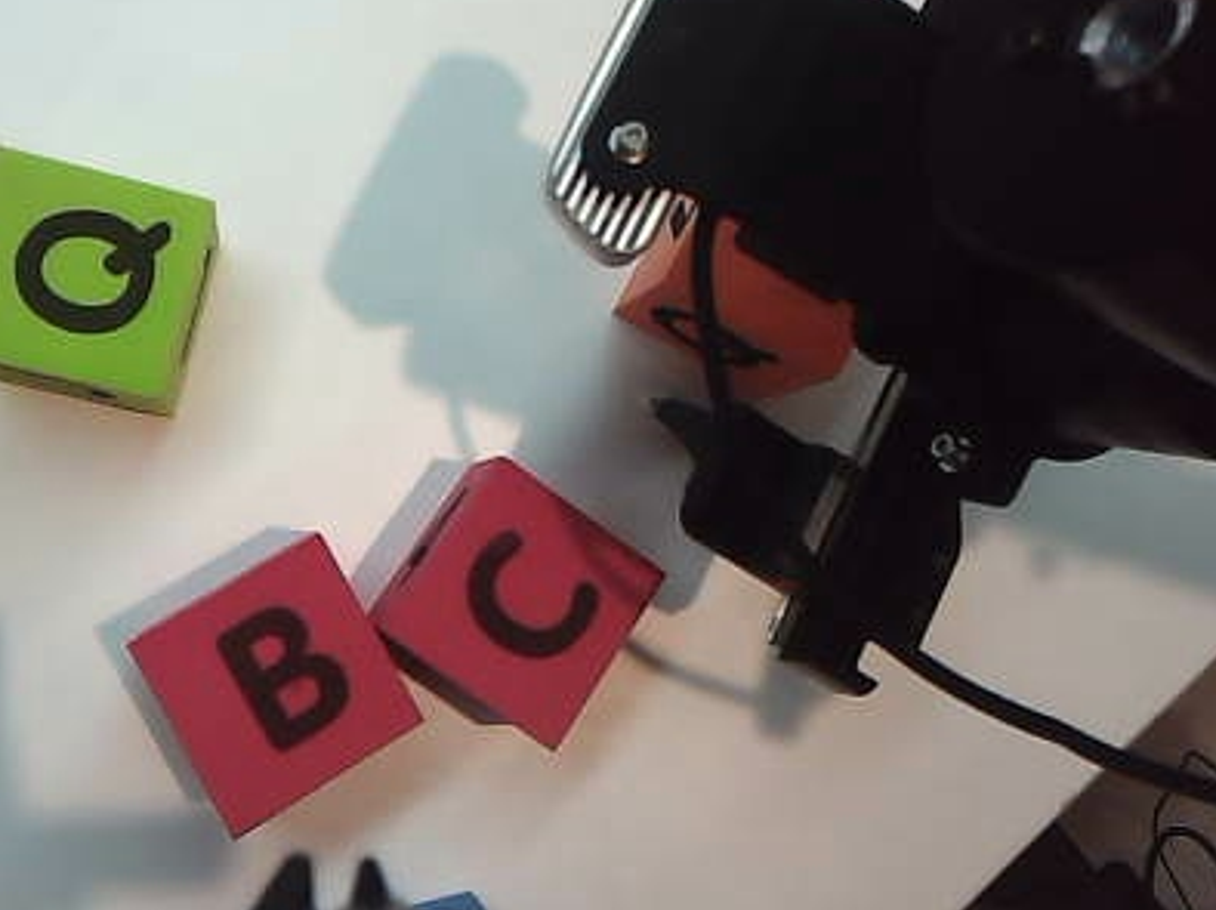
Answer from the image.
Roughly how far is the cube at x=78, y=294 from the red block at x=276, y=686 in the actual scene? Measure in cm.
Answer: Roughly 10 cm
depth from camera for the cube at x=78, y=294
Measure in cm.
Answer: Roughly 33 cm
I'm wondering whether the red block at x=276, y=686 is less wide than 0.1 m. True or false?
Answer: True
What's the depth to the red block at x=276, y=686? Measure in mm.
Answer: Roughly 321 mm
